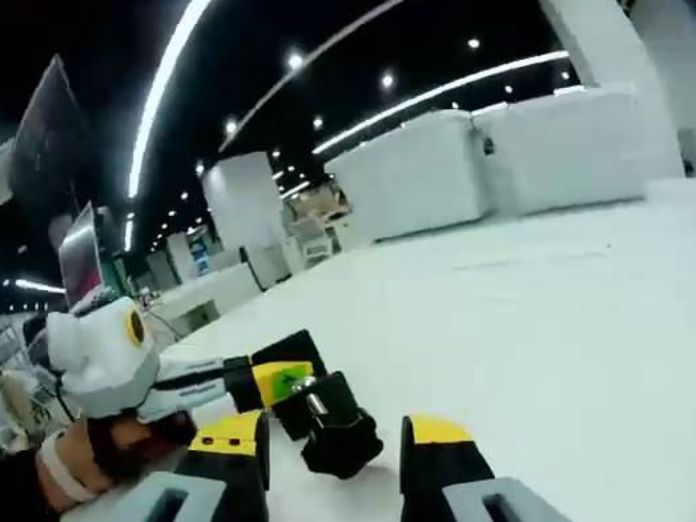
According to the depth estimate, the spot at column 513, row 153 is 48.9 cm from the camera.
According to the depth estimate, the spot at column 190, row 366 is 19.0 cm from the camera.
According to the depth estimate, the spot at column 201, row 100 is 273.8 cm from the camera.
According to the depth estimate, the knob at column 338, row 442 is 9.4 cm from the camera.
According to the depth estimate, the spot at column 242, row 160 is 468.0 cm from the camera.
